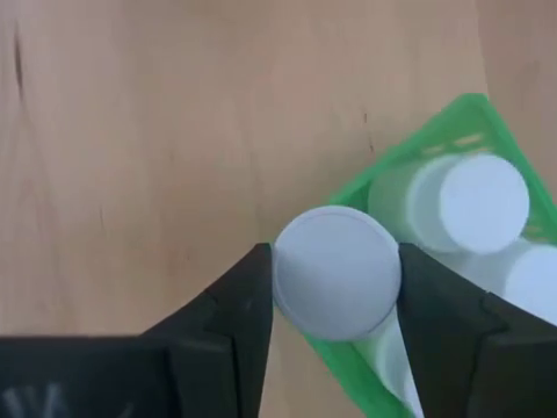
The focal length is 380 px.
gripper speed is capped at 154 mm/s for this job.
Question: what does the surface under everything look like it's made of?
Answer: light wood

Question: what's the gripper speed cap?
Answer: 154 mm/s

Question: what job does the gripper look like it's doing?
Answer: moving a white-topped container

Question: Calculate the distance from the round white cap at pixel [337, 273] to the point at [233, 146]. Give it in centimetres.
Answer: 11.6cm

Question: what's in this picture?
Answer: a black gripper is holding a round white-topped object by a green basket with more white-topped containers in it, all on a wooden surface.

